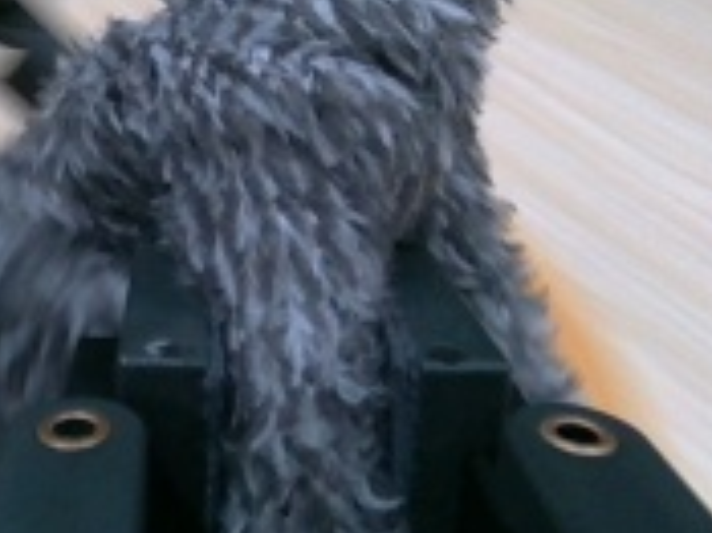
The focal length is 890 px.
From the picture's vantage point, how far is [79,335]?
0.282 feet

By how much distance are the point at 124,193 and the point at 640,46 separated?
0.36m

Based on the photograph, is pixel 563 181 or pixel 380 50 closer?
pixel 380 50

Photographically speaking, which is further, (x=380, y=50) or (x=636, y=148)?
(x=636, y=148)

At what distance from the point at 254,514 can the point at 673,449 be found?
8.24 inches

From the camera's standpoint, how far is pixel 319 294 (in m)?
0.08

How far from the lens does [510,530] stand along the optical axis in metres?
0.07

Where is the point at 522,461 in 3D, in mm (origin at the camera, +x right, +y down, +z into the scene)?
(12, 14, 69)

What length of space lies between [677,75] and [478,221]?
0.33 meters

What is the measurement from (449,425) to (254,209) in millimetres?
25

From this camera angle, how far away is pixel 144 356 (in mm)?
70

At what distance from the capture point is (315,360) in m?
0.08

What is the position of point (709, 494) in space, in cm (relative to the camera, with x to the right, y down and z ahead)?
(8.9, 5.8, 25.2)

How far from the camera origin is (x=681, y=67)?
397mm

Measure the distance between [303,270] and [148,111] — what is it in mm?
22

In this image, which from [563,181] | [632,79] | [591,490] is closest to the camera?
[591,490]

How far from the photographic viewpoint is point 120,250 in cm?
8.9

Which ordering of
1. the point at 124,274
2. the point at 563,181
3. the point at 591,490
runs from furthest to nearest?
1. the point at 563,181
2. the point at 124,274
3. the point at 591,490

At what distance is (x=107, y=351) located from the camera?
0.268 ft

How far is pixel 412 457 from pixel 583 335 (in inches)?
8.52

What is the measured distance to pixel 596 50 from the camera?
39.6 cm

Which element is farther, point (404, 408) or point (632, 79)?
point (632, 79)

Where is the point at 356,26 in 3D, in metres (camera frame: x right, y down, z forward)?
(0.000, -0.022, 0.083)
